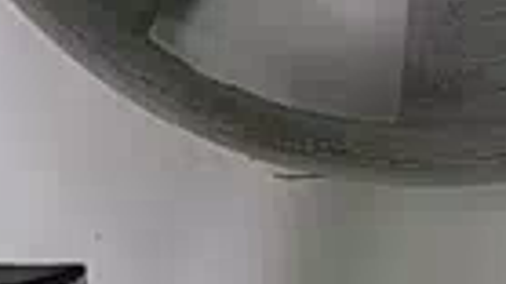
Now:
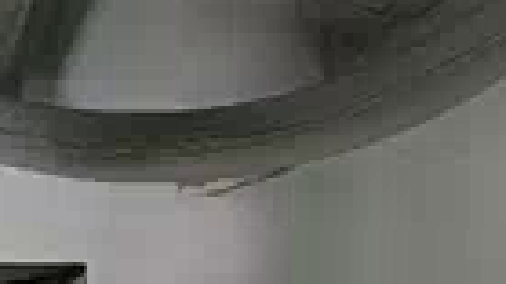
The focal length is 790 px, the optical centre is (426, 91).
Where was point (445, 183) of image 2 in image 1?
[471, 238]
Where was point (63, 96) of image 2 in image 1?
[180, 47]
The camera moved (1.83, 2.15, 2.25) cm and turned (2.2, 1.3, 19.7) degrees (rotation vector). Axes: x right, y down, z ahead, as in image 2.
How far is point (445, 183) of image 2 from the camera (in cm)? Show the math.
Match in image 1: (471, 238)
Lens distortion: small
Without the rotation = (471, 238) rotated by (-2.2, -1.3, -19.7) degrees = (506, 248)
Disparity in y = 248 - 183 = 65 px
Pixels from centre = 248 - 91 = 157 px
Depth = (focal length · move down - pixels from centre · move ahead) / disparity = (790 · 2.15 - 157 · 2.25) / 65 = (1698.5 - 353.25) / 65 = 1345.25 / 65 = 20.7 cm
